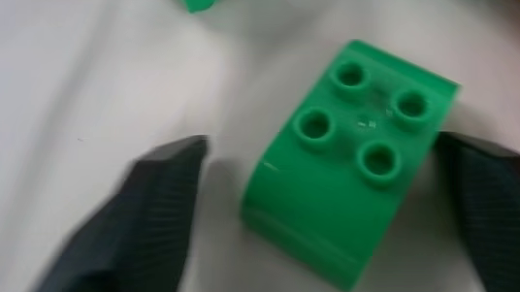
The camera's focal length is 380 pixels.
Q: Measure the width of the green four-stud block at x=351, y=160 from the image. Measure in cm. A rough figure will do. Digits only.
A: 3
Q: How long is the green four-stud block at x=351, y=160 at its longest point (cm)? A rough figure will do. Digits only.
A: 5
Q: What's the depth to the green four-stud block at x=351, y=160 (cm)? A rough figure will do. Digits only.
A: 8
